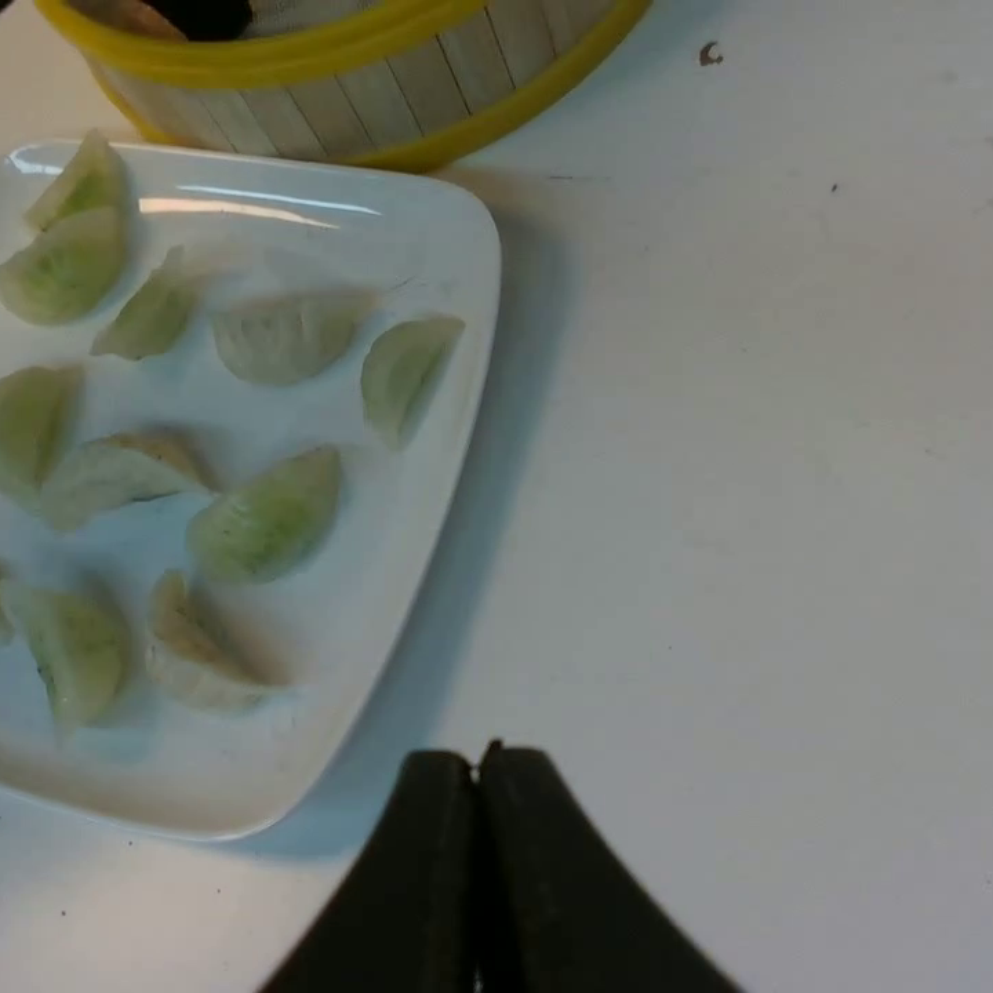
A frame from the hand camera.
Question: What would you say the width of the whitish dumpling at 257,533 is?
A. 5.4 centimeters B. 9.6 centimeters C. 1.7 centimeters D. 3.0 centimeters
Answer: D

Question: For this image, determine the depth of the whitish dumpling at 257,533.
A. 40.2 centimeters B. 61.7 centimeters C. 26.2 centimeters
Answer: A

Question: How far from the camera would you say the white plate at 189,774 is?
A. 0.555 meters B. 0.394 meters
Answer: B

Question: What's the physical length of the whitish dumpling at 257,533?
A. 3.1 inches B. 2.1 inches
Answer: B

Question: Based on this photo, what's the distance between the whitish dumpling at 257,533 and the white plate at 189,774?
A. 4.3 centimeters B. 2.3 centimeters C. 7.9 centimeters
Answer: C

